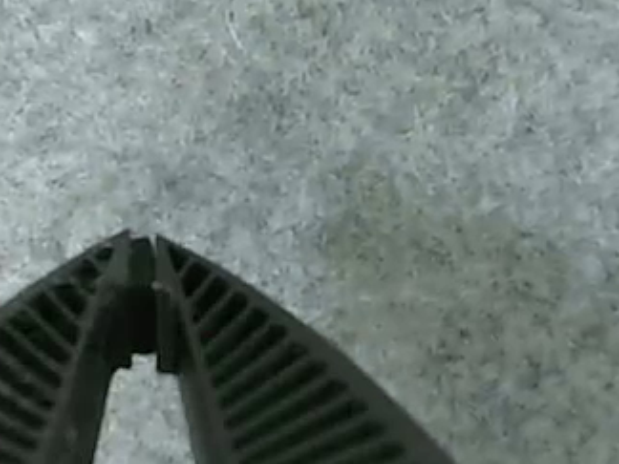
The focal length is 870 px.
Operator: Please tell me the depth of the point at (167,105) as seen from the camera. Round it.
Robot: 16cm
Operator: Say the depth of the point at (478,220). Round it.
Robot: 16cm
Operator: Quick check: how far is the point at (593,73) from the point at (149,130)? Round it.
Robot: 8cm
Operator: What distance is there between the point at (426,249) and the point at (167,105)? Round it.
Robot: 5cm
Operator: What is the depth value of the point at (218,172)? Round it.
Robot: 16cm
Operator: So how far is the point at (478,220) from the point at (218,172)? Round it.
Robot: 5cm
